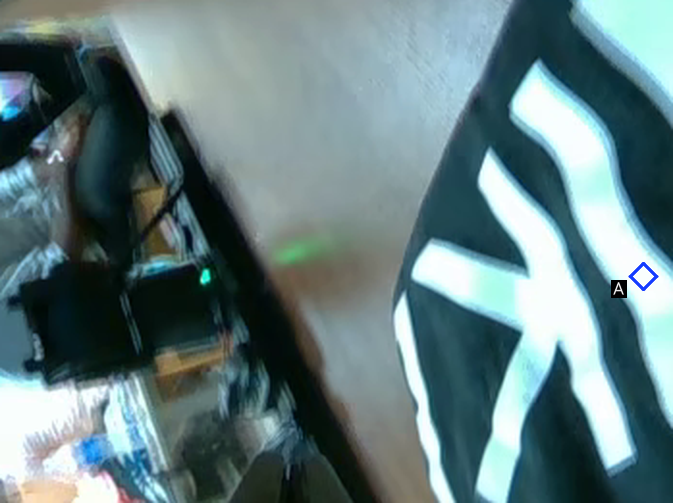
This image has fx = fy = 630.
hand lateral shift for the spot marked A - Right: 76 millimetres.
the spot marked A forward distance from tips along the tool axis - 50 millimetres.
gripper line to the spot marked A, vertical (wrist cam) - Up: 11 millimetres.
